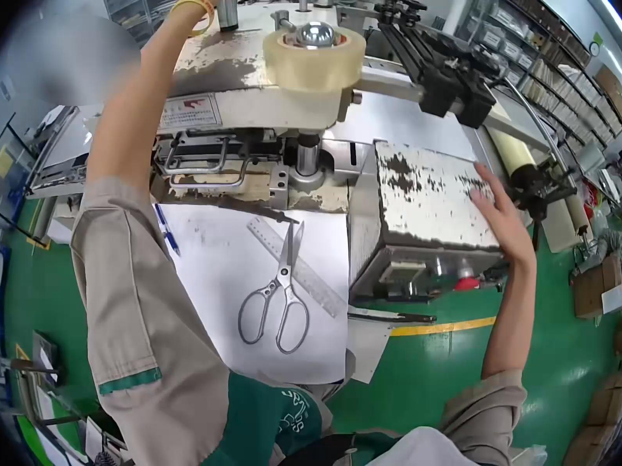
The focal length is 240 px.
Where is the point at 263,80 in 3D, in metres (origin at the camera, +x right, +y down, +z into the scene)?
(-0.058, -0.181, 0.240)

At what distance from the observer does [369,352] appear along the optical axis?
905mm

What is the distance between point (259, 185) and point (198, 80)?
23.5 cm

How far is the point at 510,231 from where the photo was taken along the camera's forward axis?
0.707ft

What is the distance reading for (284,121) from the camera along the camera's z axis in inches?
11.30

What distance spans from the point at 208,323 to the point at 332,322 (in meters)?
0.20

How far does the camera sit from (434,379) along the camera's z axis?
1154mm

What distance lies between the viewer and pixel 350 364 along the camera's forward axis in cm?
57.3

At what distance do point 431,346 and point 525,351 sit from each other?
1190mm

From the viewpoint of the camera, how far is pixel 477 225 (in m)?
0.25

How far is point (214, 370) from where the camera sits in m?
0.15

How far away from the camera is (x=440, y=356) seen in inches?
46.14

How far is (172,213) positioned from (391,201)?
15.69 inches

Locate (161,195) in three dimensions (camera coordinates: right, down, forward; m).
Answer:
(-0.315, -0.080, 0.431)

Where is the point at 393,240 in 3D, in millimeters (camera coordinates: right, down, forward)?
(85, 8, 238)

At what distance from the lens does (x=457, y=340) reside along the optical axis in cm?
122.1
